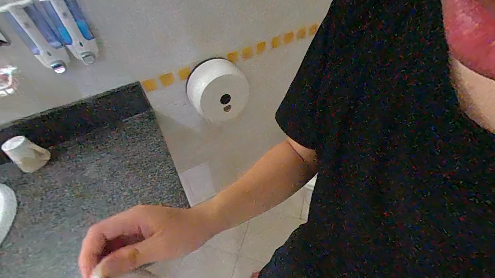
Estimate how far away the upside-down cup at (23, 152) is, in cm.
77.5
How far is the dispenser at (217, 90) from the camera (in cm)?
102.4
